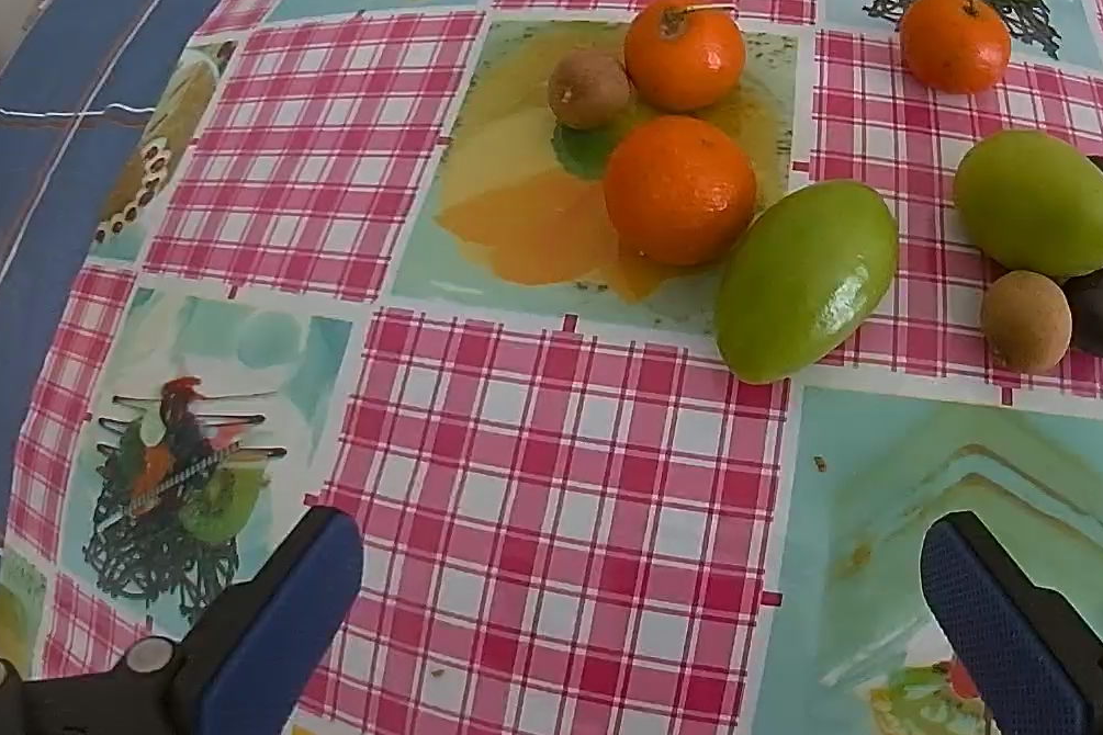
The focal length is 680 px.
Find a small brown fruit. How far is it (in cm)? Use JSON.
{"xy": [591, 88], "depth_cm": 19.6}
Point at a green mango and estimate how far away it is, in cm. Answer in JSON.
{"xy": [1030, 198], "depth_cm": 15.3}
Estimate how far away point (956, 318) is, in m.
0.18
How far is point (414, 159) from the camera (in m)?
0.22
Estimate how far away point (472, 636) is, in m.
0.16
